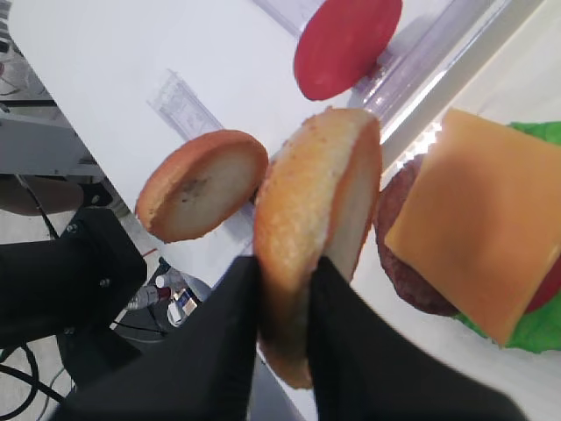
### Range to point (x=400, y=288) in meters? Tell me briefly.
About 0.242 meters from the camera.

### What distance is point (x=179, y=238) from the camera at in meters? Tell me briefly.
0.301 meters or so.

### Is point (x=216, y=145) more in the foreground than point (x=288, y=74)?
Yes

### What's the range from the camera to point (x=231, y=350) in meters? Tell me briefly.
Estimated at 0.074 meters.

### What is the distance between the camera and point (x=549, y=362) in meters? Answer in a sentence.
That's 0.241 meters.

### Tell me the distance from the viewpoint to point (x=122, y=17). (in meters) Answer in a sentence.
I'd estimate 0.430 meters.

